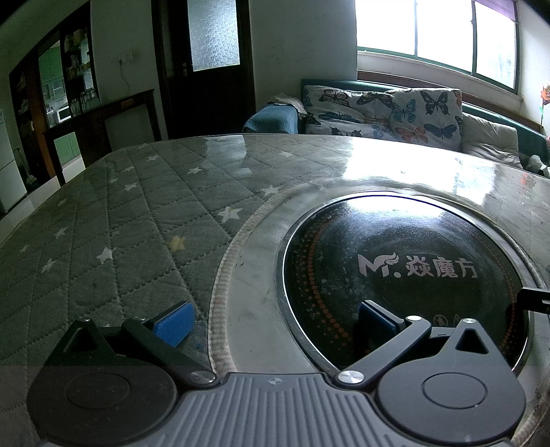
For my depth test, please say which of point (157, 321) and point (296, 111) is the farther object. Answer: Point (296, 111) is the farther one.
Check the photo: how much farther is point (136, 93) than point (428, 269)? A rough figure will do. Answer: Depth difference is 164 cm.
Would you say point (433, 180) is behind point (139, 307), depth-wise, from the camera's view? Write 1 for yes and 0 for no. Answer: 1
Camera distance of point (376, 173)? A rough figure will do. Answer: Roughly 32 cm from the viewpoint.
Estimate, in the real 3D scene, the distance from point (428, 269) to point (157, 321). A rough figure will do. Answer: The distance is about 20 cm.
